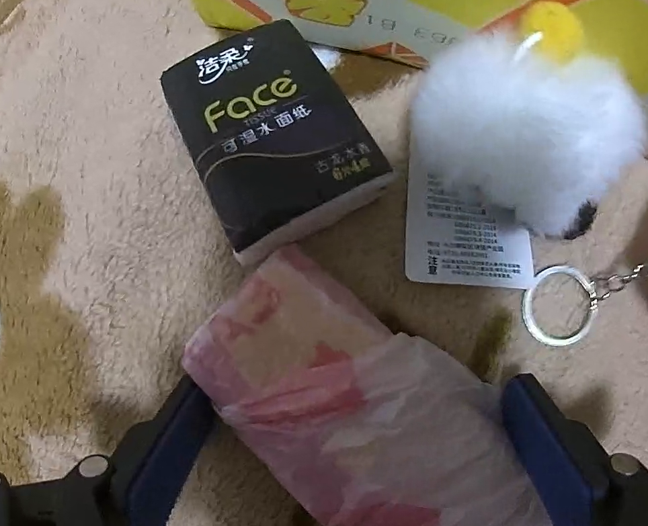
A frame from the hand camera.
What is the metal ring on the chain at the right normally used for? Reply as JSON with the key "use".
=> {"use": "holding keys"}
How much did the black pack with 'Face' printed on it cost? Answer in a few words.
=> Can't tell from the photo.
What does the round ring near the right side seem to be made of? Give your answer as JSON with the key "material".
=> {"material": "metal"}
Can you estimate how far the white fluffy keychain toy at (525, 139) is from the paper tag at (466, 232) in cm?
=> 4.4 centimetres
